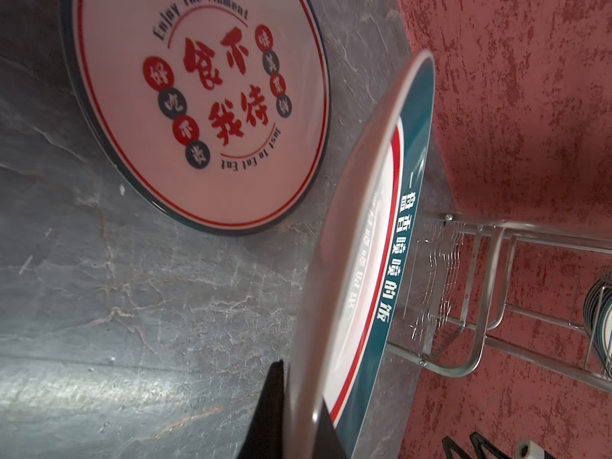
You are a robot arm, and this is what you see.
Along the camera's viewing axis, the lettered plate at (x=200, y=111) is 175mm out.
Along the camera's viewing axis, pixel (x=147, y=107) is 149mm out.
Along the camera's viewing axis, pixel (x=286, y=259) is 274mm out.
Along the camera's viewing axis, pixel (x=156, y=259) is 173mm out.
Along the camera's viewing axis, pixel (x=104, y=395) is 161mm out.
Along the camera's viewing axis, pixel (x=585, y=278) is 725mm out.
In this image, the depth of pixel (x=38, y=266) is roughly 129mm.
